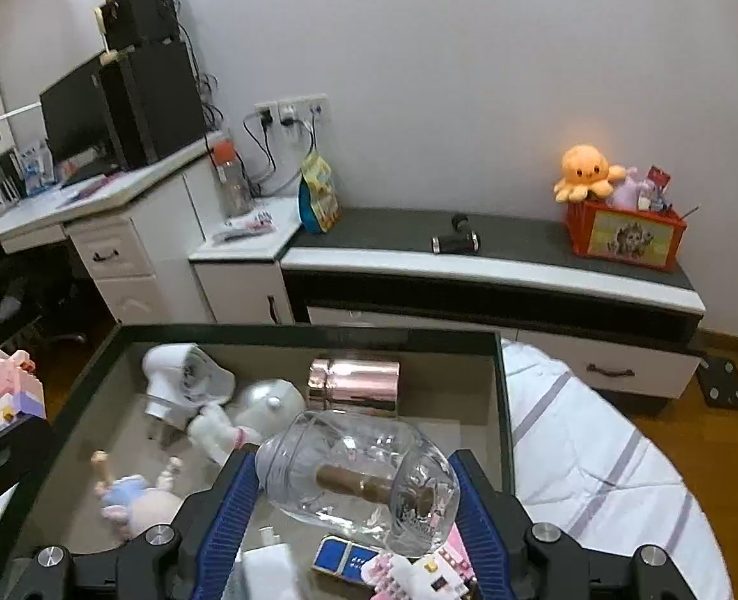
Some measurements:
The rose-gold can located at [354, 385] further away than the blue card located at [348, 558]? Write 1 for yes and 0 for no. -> 1
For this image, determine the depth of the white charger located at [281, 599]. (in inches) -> 4.8 inches or so.
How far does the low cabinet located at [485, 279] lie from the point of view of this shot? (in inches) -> Roughly 35.9 inches from the viewpoint.
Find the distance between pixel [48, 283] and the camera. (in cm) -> That's 129.5 centimeters.
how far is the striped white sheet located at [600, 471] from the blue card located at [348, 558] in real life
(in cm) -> I get 15.6 centimeters.
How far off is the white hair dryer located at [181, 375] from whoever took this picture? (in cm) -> 23.0 centimeters.
